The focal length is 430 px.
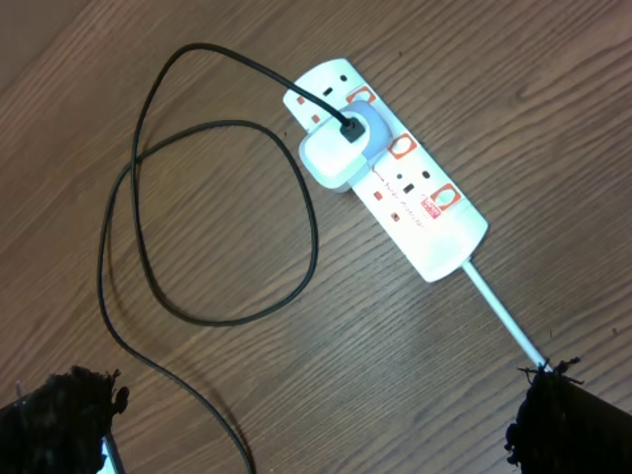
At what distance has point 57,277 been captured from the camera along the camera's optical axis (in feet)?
1.54

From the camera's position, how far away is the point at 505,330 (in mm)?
338

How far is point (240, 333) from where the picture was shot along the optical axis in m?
0.40

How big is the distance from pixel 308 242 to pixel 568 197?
215 mm

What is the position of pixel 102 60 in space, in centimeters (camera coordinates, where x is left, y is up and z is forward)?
(23.3, 19.3, 46.6)

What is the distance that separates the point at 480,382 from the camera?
0.34 metres

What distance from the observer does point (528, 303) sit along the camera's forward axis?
333 millimetres

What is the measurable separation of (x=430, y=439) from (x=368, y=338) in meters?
0.10

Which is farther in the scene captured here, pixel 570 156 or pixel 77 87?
pixel 77 87

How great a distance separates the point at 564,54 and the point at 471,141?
0.318ft

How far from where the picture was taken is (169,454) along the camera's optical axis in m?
0.42

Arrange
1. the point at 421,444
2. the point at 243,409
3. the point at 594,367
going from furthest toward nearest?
the point at 243,409 → the point at 421,444 → the point at 594,367

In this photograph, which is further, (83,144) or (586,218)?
(83,144)

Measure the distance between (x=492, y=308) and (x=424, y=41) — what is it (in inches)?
9.17

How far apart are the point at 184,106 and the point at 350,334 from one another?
278mm

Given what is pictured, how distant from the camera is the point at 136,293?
0.44 metres

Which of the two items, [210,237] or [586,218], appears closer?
[586,218]

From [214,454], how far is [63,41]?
18.66 inches

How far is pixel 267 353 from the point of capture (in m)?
0.39

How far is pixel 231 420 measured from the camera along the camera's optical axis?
1.315ft

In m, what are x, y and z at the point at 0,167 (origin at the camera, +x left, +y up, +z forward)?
(0.369, 0.082, 0.501)

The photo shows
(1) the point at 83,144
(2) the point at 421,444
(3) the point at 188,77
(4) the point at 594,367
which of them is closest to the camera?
(4) the point at 594,367

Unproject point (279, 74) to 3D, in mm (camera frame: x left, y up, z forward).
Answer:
(35, 153, 404)
